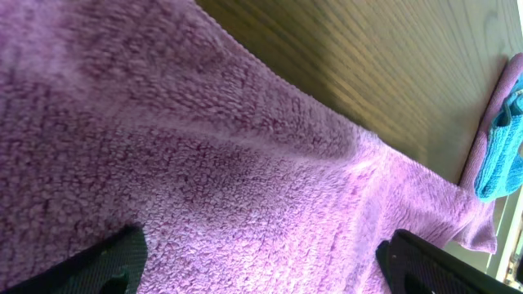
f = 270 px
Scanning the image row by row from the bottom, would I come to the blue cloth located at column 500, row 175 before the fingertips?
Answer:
no
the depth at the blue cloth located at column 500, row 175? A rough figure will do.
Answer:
0.38 metres
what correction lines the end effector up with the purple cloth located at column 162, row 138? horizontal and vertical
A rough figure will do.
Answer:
left 0.04 metres, then up 0.03 metres
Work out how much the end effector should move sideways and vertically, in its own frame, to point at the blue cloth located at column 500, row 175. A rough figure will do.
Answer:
right 0.34 metres, then down 0.13 metres
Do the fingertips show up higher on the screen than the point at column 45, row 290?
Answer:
yes
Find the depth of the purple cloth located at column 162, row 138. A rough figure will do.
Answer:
0.10 metres
